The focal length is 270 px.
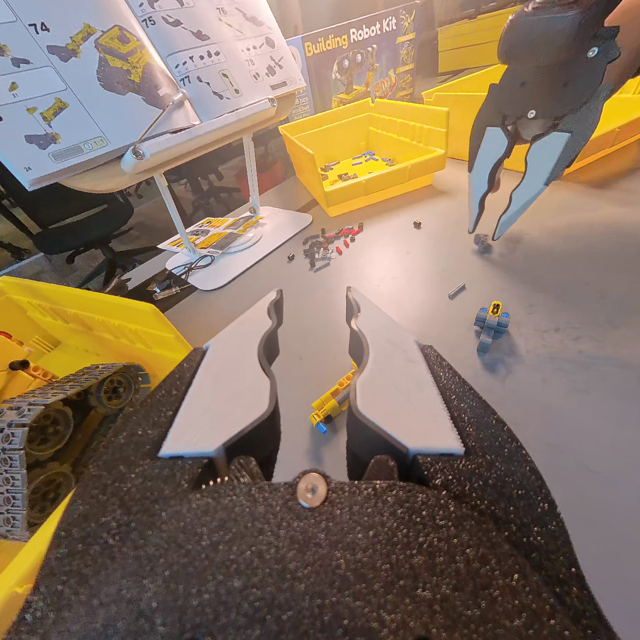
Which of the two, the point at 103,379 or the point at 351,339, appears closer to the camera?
the point at 351,339

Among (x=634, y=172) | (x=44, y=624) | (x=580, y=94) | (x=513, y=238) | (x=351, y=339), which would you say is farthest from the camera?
(x=634, y=172)

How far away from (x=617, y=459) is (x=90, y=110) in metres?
0.486

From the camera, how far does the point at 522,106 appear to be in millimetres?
238

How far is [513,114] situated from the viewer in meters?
0.244

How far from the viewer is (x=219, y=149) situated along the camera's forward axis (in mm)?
1710

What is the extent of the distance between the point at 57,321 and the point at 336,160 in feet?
1.977

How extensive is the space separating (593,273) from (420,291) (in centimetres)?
15.7

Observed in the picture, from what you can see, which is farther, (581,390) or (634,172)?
(634,172)

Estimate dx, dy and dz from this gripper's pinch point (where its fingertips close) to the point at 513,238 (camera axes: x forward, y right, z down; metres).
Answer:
(0.165, 0.229, -0.082)

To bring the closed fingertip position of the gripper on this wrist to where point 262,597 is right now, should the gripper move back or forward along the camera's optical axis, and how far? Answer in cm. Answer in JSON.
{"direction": "back", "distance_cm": 11.3}

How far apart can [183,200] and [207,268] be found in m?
2.396

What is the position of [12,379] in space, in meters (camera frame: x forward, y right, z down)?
(0.189, -0.216, 0.042)

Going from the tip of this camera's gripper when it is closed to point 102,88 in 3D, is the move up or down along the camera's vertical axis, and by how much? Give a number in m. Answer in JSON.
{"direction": "up", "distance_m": 0.204}

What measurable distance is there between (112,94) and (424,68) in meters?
1.004

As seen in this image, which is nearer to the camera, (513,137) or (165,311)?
(513,137)

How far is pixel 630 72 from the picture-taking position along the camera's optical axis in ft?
0.753

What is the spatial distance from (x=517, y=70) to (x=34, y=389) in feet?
1.522

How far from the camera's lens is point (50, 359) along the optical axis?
33.1cm

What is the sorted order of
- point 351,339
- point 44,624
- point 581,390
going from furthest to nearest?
1. point 581,390
2. point 351,339
3. point 44,624

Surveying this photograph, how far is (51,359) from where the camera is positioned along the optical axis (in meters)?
0.331

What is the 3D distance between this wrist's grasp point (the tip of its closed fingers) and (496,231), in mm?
254

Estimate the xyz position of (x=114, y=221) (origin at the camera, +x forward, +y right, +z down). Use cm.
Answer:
(164.9, -126.4, -60.7)

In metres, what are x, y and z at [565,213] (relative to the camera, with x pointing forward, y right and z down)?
(0.331, 0.302, -0.131)

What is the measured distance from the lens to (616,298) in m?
0.233

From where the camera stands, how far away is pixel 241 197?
8.162ft

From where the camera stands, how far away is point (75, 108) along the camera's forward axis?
0.244 metres
